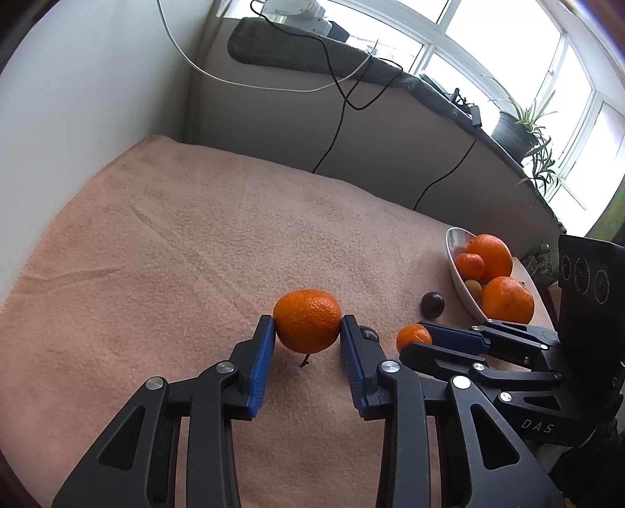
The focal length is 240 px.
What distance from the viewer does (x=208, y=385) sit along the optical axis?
0.221 ft

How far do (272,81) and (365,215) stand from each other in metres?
0.274

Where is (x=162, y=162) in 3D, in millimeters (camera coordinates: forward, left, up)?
(211, 159, 106)

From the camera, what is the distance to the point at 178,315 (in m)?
0.127

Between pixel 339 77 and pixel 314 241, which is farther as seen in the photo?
pixel 339 77

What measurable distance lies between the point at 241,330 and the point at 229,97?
1.259 ft

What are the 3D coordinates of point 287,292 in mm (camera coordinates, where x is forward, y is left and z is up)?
(169, 15, -23)

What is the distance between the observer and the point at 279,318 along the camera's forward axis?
11.9cm

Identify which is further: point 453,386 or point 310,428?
point 310,428

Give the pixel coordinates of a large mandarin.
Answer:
(307, 312)

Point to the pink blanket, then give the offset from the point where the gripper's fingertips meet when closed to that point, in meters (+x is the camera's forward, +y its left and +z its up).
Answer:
[175,242], offset (0.029, 0.098, 0.048)

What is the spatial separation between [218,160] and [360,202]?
17.8cm

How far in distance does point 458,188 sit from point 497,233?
29.0cm

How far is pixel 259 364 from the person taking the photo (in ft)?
0.269

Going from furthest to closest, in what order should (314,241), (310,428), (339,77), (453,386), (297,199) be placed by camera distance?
(339,77) > (297,199) > (314,241) > (310,428) > (453,386)

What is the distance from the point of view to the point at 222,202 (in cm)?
20.5

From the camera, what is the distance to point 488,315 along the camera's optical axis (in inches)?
8.03

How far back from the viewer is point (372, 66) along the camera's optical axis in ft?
0.958

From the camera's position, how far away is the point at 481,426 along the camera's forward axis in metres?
0.047
